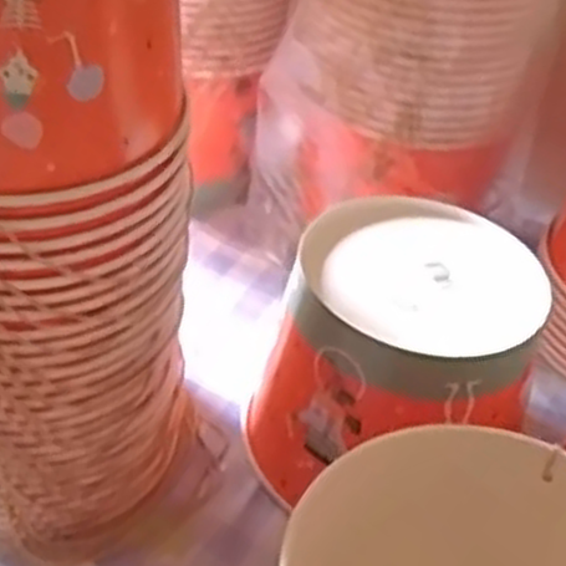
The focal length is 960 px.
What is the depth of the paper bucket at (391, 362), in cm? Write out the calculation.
Endpoints: (518, 239), (285, 506)
Real size ≈ 19.8 cm
Size in the image = √((518 - 285)² + (506 - 239)²) = 354 px
Depth = focal length × real size / size in the image = 960 × 19.8 / 354 = 53.7 cm
